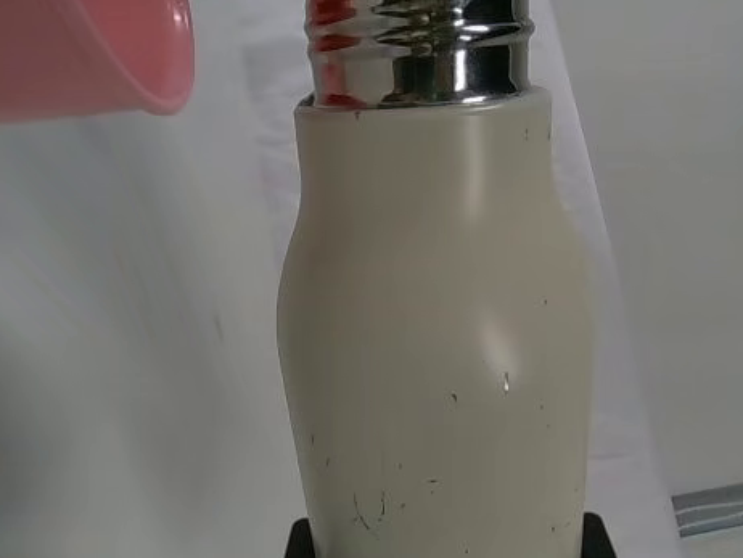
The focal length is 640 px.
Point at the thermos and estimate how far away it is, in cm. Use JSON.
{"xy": [435, 372], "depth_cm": 11.9}
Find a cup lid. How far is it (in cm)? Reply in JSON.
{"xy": [66, 32], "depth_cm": 9.0}
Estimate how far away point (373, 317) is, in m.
0.117
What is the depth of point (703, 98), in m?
0.748
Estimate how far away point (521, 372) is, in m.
0.121
